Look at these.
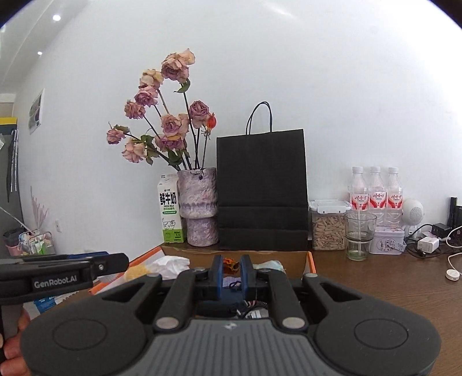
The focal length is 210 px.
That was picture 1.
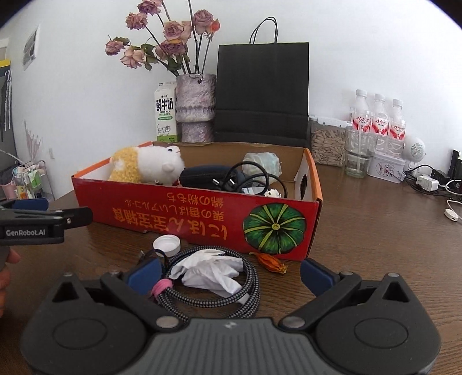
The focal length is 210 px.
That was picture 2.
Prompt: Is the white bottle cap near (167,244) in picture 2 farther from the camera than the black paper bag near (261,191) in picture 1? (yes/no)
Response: No

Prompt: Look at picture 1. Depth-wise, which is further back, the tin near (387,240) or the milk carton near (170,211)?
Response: The milk carton

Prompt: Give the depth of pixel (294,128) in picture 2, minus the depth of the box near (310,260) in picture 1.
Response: 16.3 cm

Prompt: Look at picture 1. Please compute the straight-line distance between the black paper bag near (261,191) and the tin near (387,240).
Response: 37.3 cm

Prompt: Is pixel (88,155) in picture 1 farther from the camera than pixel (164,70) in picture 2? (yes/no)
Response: Yes

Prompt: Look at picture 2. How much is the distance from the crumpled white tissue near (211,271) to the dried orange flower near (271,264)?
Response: 6.2 cm

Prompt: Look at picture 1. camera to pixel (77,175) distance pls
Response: 99.7 cm

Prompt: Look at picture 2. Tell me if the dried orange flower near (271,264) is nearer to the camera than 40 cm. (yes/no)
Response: Yes

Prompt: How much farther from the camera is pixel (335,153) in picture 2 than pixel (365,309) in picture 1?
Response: 45.1 cm

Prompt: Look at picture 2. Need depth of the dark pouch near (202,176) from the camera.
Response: 23.7 cm

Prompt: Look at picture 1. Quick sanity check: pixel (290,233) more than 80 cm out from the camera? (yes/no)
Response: No

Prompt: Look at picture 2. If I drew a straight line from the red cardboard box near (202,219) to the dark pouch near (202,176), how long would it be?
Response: 5.2 cm

